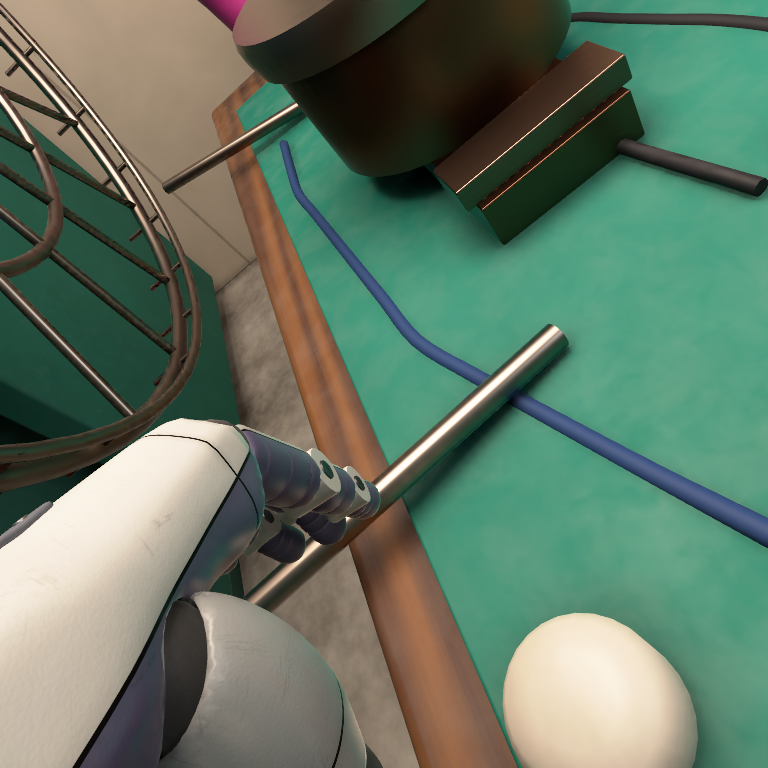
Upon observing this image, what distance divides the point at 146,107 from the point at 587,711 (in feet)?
7.48

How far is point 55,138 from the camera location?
203.3cm

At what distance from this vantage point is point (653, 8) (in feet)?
2.11

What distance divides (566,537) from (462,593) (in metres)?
0.08

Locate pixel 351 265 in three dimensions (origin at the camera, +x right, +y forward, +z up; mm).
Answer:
(-39, 711, 141)

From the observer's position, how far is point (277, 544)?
0.21m

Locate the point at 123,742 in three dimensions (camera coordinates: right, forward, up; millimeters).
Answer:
(-31, 71, -42)

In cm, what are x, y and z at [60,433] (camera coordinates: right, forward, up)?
(-64.9, 120.2, -9.9)

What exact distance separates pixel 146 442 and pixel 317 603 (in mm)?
1392

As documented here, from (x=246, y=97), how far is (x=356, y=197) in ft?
2.38

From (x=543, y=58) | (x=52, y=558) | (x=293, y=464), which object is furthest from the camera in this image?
(x=543, y=58)

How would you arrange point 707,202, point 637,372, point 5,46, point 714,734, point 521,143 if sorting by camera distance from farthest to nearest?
point 5,46
point 521,143
point 707,202
point 637,372
point 714,734

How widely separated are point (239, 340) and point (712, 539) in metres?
2.07

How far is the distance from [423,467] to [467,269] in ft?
0.75

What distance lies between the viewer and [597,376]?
1.466 feet

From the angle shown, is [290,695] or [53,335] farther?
[53,335]

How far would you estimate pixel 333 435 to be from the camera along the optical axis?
0.59m

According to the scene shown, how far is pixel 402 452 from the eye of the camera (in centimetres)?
51.7

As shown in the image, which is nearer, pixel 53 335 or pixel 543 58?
pixel 53 335

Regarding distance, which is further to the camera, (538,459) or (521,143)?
(521,143)

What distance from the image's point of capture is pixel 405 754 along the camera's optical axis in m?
1.12

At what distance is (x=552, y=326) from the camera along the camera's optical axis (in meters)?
0.47

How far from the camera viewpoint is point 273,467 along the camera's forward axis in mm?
152
